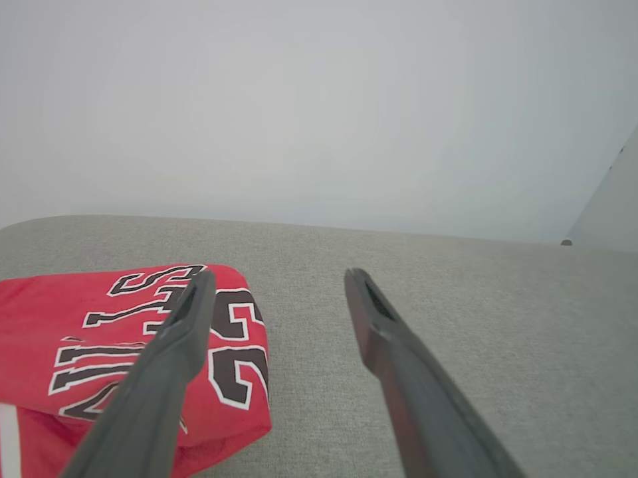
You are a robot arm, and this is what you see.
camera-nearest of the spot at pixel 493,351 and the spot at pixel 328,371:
The spot at pixel 328,371.
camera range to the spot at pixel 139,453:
5.2 cm.
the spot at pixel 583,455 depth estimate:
23.8 cm.
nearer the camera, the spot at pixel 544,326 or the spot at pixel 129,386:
The spot at pixel 129,386.
